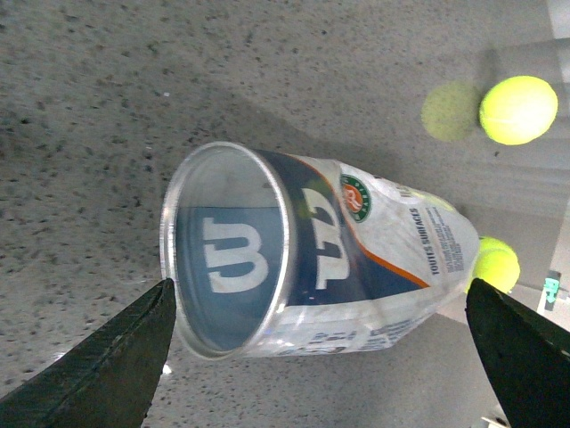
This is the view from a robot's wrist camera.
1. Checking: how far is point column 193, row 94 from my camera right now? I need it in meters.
0.151 meters
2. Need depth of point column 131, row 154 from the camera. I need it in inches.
5.4 inches
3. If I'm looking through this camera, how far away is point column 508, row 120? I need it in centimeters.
35.2 centimeters
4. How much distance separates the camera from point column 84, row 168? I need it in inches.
5.0 inches
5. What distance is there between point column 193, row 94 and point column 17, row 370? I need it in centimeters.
12.3 centimeters
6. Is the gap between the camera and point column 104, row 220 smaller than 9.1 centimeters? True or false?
false
